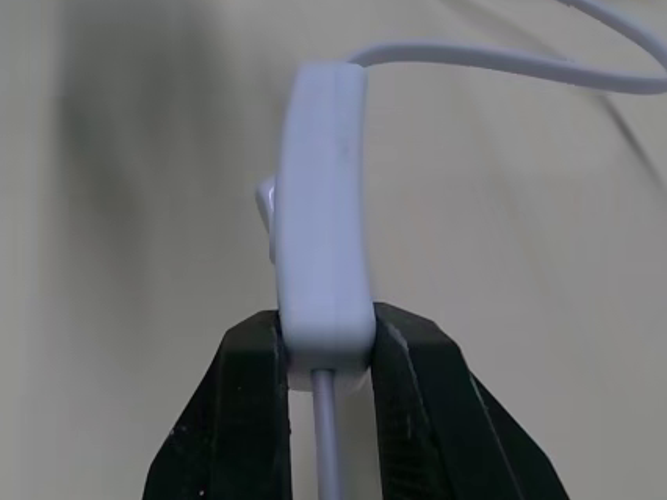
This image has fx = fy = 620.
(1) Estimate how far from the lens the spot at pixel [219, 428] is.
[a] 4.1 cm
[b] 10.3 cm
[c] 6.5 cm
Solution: c
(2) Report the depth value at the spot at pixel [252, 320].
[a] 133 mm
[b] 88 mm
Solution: b
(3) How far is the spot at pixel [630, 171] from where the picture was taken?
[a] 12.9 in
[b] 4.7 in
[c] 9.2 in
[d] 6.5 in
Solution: c
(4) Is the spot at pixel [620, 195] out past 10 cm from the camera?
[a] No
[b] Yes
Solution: b
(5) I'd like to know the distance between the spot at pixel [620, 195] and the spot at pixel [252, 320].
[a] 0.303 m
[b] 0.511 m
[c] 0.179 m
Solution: c
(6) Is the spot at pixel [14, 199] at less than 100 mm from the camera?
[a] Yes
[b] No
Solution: b
